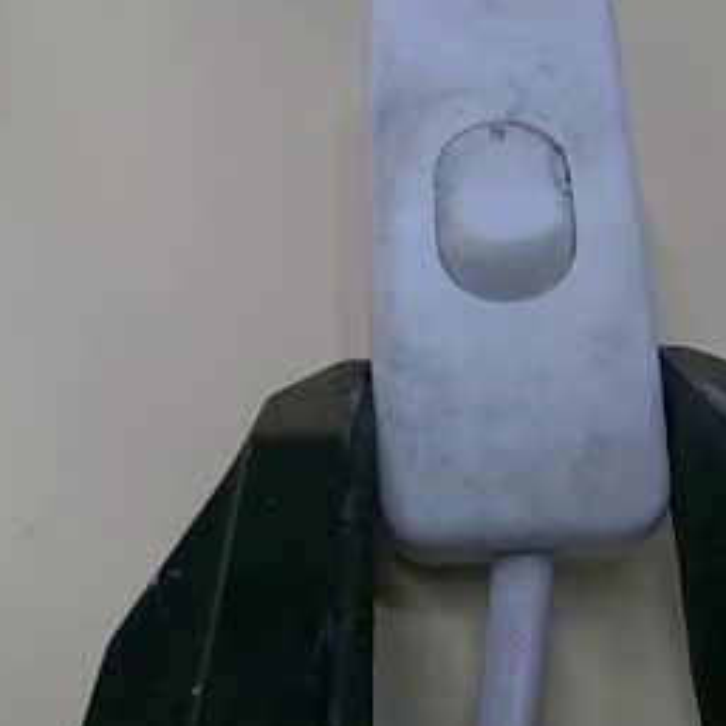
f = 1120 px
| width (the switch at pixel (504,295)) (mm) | 11 |
